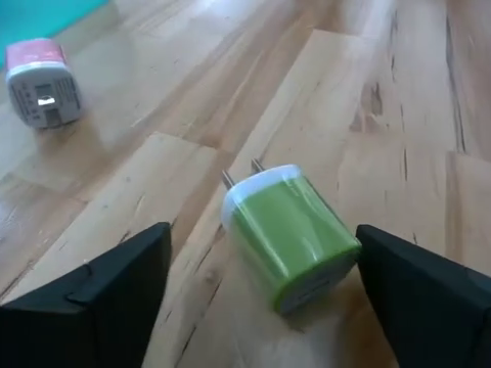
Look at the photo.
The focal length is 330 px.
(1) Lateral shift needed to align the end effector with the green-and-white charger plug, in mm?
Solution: About 6 mm right.
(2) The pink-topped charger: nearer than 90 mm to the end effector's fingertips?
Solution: no
